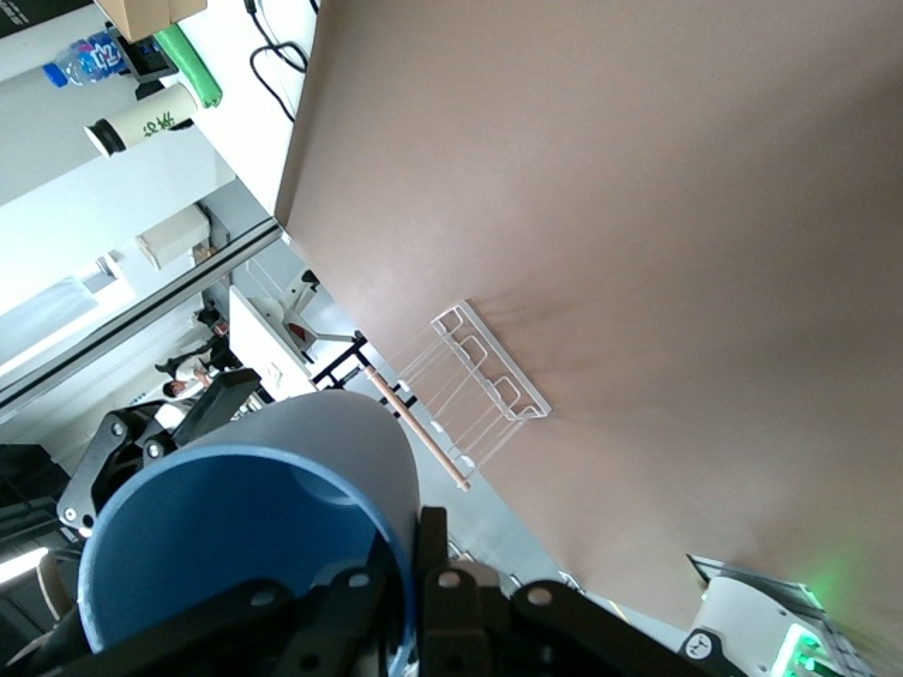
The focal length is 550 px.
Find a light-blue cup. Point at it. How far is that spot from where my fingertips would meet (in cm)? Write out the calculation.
Where the fingertips would meet: pixel (419, 539), depth ~ 16.4 cm
Light-blue cup: pixel (284, 494), depth ~ 21.9 cm
Ahead = object depth - fingertip depth = 21.9 - 16.4 = 5.5 cm
Right of the fingertips ~ -5.8 cm
Down from the fingertips ~ 0.2 cm
Distance = sqrt(ahead**2 + right**2 + down**2) = sqrt(5.5**2 + (-5.8)**2 + 0.2**2) = 8.0 cm
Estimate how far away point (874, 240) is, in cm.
37.0
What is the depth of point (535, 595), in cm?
10.9
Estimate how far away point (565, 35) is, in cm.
43.7
